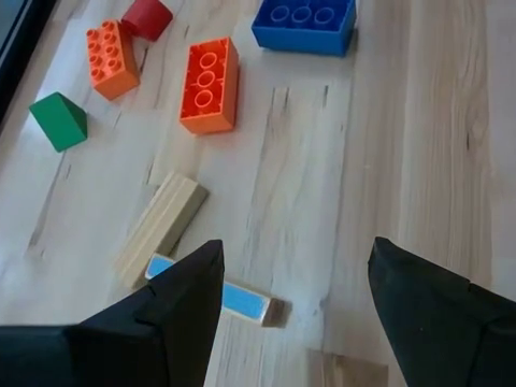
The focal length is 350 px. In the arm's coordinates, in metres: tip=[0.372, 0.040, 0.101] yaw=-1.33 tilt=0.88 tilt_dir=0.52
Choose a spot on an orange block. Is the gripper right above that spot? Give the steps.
Orange block: at (210, 89)
Spot straight below the gripper: (334, 307)
Gap right in the image ≈ -0.065 m
Gap up in the image ≈ 0.141 m
Image right, in the arm's axes = (cos(yaw), sin(yaw)) = (cos(-1.33), sin(-1.33)) = (0.238, -0.971)
Image up, in the arm's axes = (-sin(yaw), cos(yaw)) = (0.971, 0.238)
Move = gap right * image right + gap up * image up = -0.065 * (0.238, -0.971) + 0.141 * (0.971, 0.238) = (0.121, 0.097) m
Goal = tip + move = (0.372, 0.040) + (0.121, 0.097) = (0.493, 0.137) m
Distance to move = sqrt(0.121^2 + 0.097^2) = 0.155 m
Lined up (within 0.02 m)? 0.155 >= 0.02, so no
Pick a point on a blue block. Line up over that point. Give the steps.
Blue block: at (303, 26)
Spot straight below the gripper: (334, 307)
Gap right in the image ≈ 0.002 m
Gap up in the image ≈ 0.173 m
Image right, in the arm's axes = (cos(yaw), sin(yaw)) = (cos(-1.33), sin(-1.33)) = (0.238, -0.971)
Image up, in the arm's axes = (-sin(yaw), cos(yaw)) = (0.971, 0.238)
Move = gap right * image right + gap up * image up = 0.002 * (0.238, -0.971) + 0.173 * (0.971, 0.238) = (0.168, 0.039) m
Goal = tip + move = (0.372, 0.040) + (0.168, 0.039) = (0.540, 0.079) m
Distance to move = sqrt(0.168^2 + 0.039^2) = 0.172 m
Lined up before the move (within 0.02 m)? 0.172 >= 0.02, so no
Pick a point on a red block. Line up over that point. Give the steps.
Red block: at (147, 17)
Spot straight below the gripper: (334, 307)
Gap right in the image ≈ -0.127 m
Gap up in the image ≈ 0.236 m
Image right, in the arm's axes = (cos(yaw), sin(yaw)) = (cos(-1.33), sin(-1.33)) = (0.238, -0.971)
Image up, in the arm's axes = (-sin(yaw), cos(yaw)) = (0.971, 0.238)
Move = gap right * image right + gap up * image up = -0.127 * (0.238, -0.971) + 0.236 * (0.971, 0.238) = (0.199, 0.179) m
Goal = tip + move = (0.372, 0.040) + (0.199, 0.179) = (0.571, 0.219) m
Distance to move = sqrt(0.199^2 + 0.179^2) = 0.268 m
Lined up before the move (within 0.02 m)? 0.268 >= 0.02, so no
